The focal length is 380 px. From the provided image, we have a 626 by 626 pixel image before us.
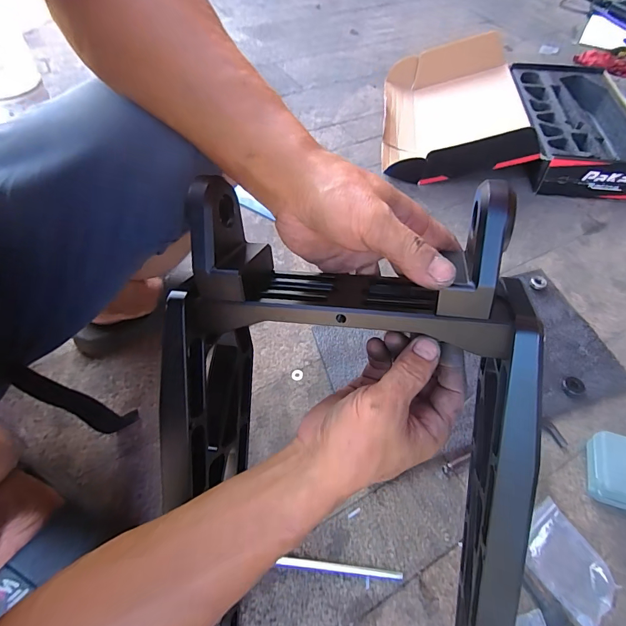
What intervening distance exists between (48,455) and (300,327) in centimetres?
36.4

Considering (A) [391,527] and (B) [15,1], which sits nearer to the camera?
(A) [391,527]

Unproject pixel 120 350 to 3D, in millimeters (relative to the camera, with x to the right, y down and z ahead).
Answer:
(-284, 58, 613)

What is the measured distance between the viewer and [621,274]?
25.82 inches

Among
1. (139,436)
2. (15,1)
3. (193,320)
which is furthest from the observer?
(15,1)

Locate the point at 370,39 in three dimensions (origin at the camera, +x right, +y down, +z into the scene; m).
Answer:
(0.196, -0.892, 1.277)

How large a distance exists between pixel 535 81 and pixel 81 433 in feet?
3.974

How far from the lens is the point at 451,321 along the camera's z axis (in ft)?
0.748

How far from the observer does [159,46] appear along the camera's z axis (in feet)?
0.758

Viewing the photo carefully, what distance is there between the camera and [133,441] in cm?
53.3

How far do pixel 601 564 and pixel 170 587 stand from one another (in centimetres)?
47.3

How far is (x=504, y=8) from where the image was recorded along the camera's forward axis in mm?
1435

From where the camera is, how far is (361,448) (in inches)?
8.65

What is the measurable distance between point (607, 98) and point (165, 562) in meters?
1.245

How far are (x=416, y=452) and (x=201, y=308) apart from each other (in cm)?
17.2

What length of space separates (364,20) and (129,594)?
166.2 cm

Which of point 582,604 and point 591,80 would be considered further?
point 591,80

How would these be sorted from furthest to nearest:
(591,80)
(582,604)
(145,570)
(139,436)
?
(591,80) → (139,436) → (582,604) → (145,570)

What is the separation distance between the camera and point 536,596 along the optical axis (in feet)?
1.267

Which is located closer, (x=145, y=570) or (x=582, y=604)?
(x=145, y=570)

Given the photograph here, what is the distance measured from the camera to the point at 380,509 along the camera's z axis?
1.506ft

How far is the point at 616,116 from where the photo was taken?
0.837 meters

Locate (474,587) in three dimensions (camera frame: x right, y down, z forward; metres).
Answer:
(0.122, 0.207, 0.271)
